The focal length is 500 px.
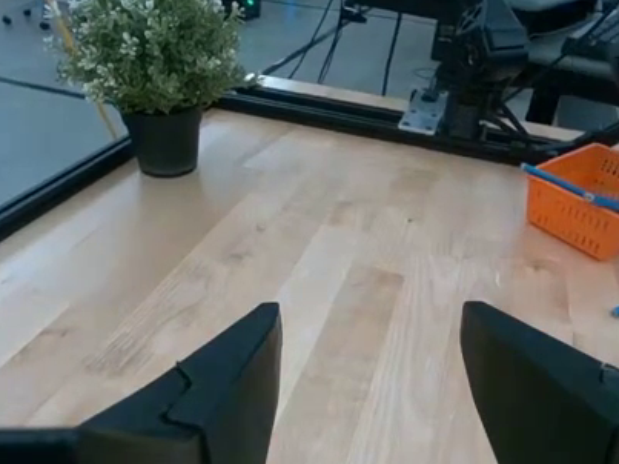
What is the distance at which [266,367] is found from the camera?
0.09 metres

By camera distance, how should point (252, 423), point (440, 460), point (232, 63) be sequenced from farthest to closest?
point (232, 63) → point (440, 460) → point (252, 423)

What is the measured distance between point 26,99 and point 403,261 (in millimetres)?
3242

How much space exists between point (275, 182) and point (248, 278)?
0.18 metres

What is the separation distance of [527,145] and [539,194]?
17.5 centimetres

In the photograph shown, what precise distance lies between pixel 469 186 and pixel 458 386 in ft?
1.00

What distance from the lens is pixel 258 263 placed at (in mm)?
442

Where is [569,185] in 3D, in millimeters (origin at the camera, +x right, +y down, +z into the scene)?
(261, -47, 487)

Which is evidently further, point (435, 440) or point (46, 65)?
point (46, 65)

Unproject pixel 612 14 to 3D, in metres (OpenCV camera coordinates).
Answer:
(0.644, -0.463, 1.029)

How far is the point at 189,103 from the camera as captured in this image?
499 mm

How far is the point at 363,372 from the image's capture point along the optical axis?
0.34 meters

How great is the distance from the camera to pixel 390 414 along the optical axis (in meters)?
0.32

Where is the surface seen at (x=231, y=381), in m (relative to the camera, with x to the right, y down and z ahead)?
(-0.011, 0.021, 0.070)

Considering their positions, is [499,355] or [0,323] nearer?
[499,355]

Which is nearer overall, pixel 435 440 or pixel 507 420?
pixel 507 420

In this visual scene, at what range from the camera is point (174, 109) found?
502mm

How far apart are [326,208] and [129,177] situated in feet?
0.73

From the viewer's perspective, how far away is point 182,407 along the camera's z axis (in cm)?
6.2

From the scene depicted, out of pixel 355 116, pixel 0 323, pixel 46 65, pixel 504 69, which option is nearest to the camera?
pixel 0 323

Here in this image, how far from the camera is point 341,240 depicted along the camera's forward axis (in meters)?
0.48

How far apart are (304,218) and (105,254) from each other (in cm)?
18.9

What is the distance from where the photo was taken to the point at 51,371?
33.4 cm
